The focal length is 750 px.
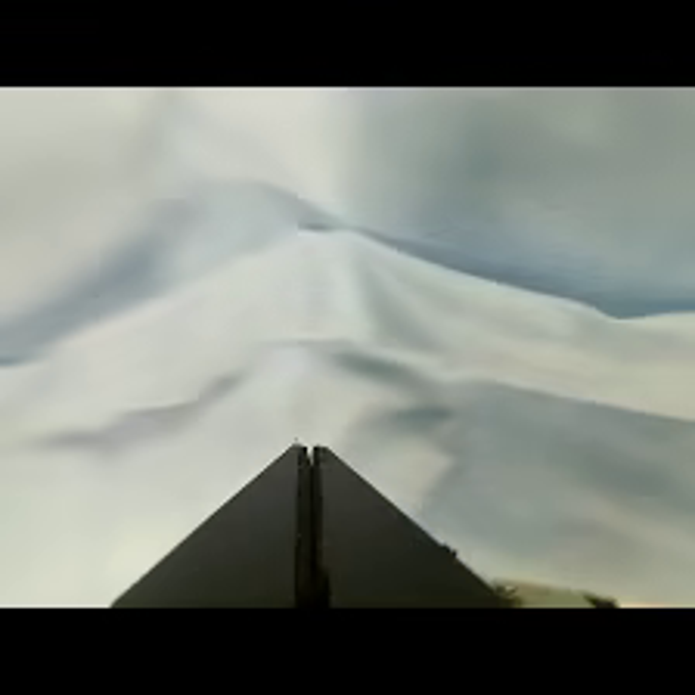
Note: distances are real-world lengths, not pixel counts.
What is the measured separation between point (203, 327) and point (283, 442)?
0.211 feet

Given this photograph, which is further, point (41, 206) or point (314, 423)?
point (314, 423)

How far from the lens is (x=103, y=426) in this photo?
0.232m

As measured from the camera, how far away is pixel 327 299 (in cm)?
28.2

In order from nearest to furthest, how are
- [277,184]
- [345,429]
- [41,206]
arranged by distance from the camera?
[41,206] → [277,184] → [345,429]

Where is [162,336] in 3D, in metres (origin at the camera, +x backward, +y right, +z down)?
(-0.238, -0.051, -0.007)

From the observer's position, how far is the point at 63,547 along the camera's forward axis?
0.233m

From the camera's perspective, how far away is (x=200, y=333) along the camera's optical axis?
24.6cm

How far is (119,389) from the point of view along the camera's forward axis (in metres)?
0.232

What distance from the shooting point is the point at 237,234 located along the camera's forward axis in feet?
0.805

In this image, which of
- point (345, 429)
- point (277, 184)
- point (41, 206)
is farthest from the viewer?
point (345, 429)

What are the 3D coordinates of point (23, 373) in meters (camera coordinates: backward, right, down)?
(-0.212, -0.085, 0.004)

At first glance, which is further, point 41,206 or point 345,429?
point 345,429

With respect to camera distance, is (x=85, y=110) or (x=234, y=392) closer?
(x=85, y=110)

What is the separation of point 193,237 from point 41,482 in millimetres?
88

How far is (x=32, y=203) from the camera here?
7.72 inches

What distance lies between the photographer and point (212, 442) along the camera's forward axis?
263 millimetres

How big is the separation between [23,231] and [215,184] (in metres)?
0.062

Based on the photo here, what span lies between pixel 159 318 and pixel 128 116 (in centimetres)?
6.1

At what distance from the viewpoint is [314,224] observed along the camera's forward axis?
10.57 inches

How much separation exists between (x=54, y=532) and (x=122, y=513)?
23mm

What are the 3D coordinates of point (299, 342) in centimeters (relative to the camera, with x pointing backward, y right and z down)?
(-28.0, -0.9, -0.6)

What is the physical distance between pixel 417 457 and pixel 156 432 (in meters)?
0.145
